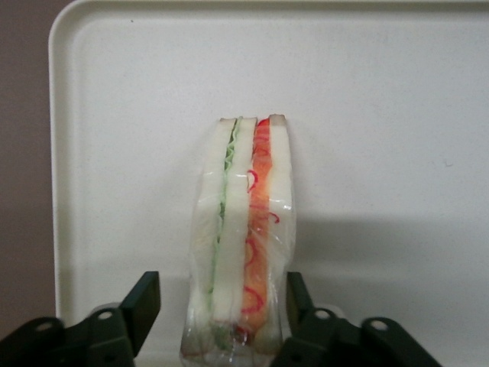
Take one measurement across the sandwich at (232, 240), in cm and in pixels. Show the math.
Real size ~ 5.1 cm
Endpoints: (190, 236), (294, 246)
Size in the image = sqrt((294 - 190)**2 + (246 - 236)**2) = 104 px
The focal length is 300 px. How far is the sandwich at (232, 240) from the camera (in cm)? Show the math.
Distance from the camera = focal length * real size / size in the image = 300 * 5.1 / 104 = 14.7 cm
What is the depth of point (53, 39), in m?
0.202
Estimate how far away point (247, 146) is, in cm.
17.9
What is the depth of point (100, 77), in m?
0.210
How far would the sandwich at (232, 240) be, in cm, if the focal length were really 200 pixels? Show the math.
Distance from the camera = focal length * real size / size in the image = 200 * 5.1 / 104 = 9.8 cm
